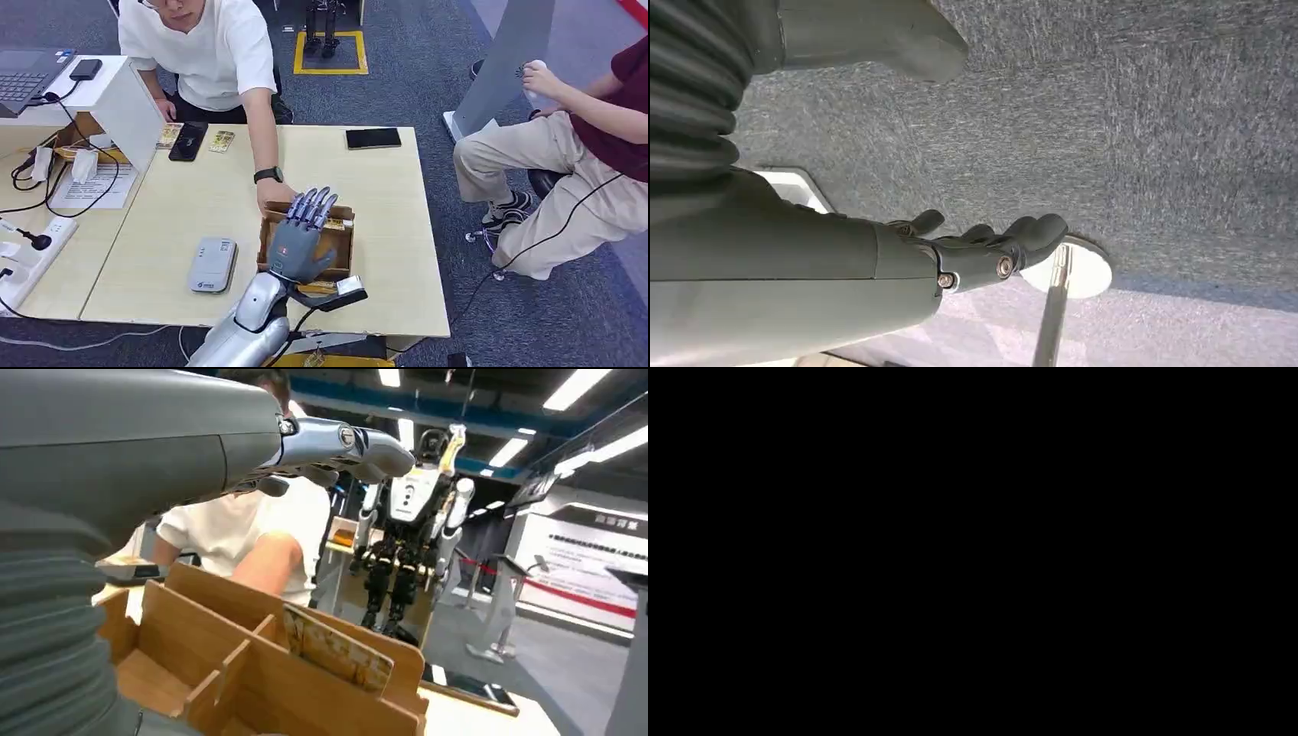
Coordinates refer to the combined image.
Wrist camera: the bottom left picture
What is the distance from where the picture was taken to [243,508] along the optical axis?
0.88 m

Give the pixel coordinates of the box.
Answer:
(230,674)

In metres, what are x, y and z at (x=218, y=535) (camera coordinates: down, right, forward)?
(-0.052, -0.292, 0.929)

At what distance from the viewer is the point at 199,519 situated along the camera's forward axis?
0.96 meters

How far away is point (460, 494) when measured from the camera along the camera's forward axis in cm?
194.1

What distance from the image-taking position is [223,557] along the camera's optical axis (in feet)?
3.06

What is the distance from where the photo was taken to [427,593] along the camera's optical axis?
7.462 feet

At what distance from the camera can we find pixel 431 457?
208.9 centimetres

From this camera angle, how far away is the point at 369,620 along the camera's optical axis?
234.3 cm

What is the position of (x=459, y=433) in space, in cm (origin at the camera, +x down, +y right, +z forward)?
(-71.7, 80.8, 195.5)

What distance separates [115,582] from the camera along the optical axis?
55.0 centimetres

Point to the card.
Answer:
[336,650]
